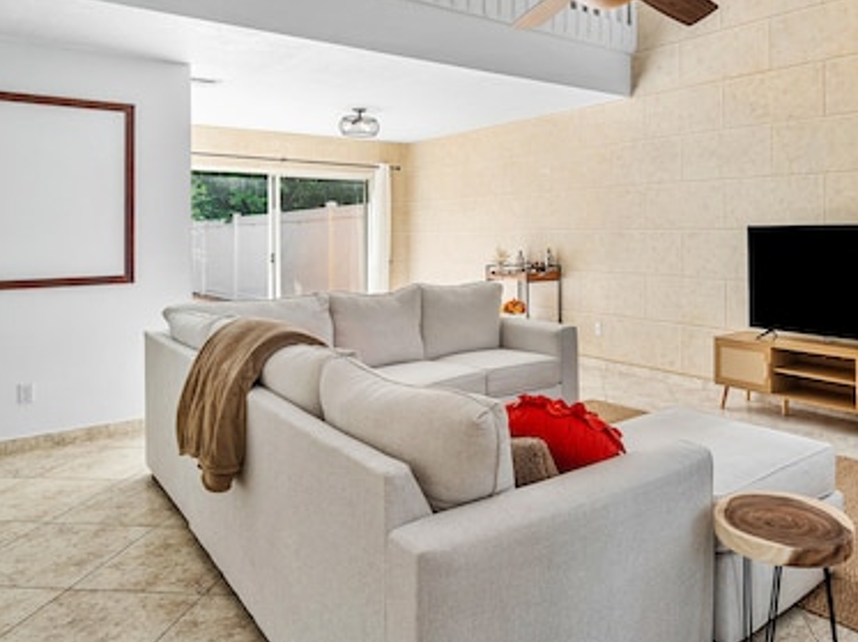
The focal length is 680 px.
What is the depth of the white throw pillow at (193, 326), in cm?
286.1
